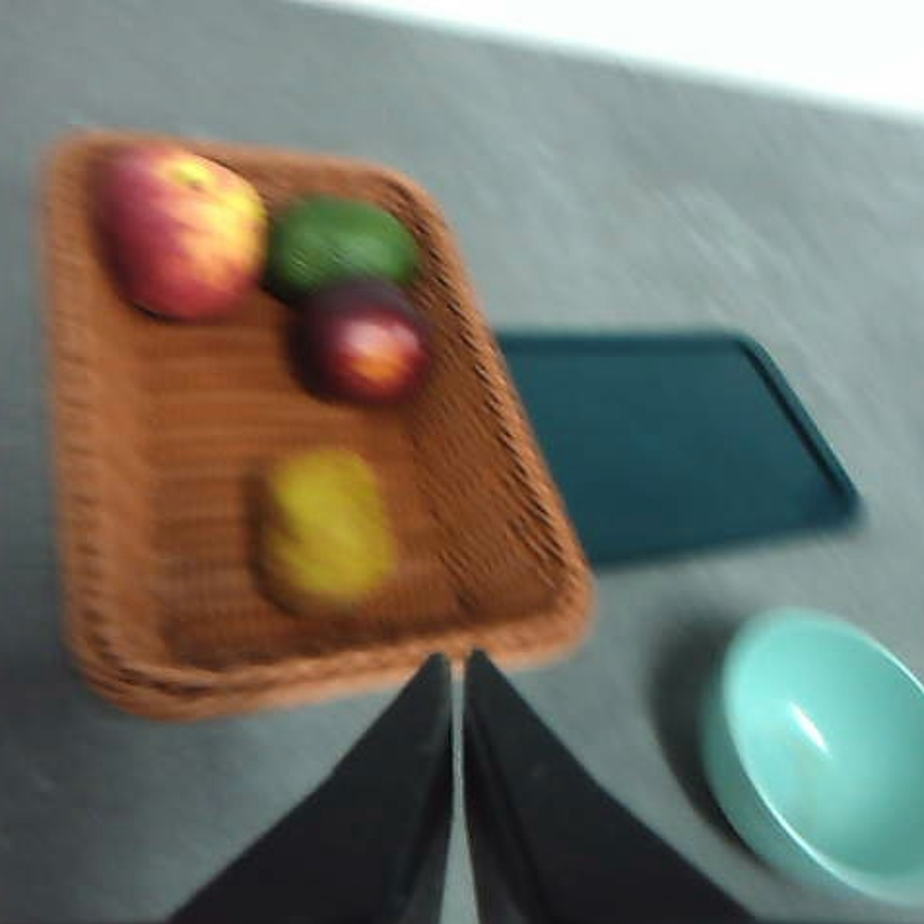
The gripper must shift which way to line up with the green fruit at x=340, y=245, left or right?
left

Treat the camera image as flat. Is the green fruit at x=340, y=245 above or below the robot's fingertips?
above

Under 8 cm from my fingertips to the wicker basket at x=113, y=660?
nope

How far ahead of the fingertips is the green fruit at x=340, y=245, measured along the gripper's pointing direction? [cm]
~34.3 cm

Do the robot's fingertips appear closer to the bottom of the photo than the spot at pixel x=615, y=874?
nope

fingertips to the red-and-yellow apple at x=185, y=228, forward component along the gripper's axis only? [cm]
~29.7 cm

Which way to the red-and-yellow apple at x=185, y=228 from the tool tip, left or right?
left

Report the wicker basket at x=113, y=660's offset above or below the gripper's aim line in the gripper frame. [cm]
down 8.5 cm

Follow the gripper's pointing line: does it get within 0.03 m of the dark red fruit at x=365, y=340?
nope

